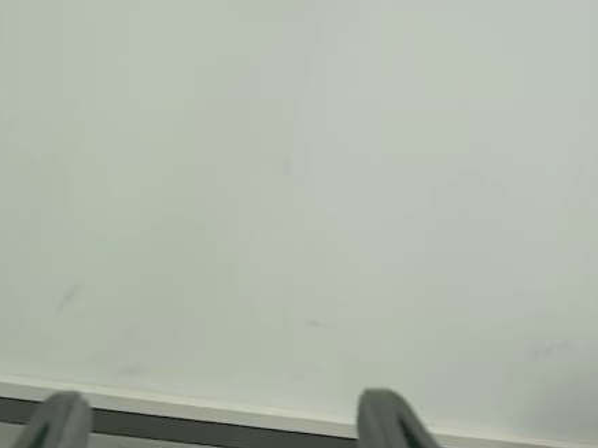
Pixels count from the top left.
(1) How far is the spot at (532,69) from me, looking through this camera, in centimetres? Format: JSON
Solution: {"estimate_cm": 71.8}
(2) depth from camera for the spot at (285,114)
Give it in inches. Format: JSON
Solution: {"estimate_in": 27.5}
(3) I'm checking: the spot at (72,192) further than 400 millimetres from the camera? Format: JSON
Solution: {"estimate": true}
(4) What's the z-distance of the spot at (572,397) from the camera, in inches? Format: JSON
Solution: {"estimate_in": 34.8}
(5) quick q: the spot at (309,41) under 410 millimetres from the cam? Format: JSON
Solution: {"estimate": false}
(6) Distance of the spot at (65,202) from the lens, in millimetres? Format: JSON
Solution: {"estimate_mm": 698}
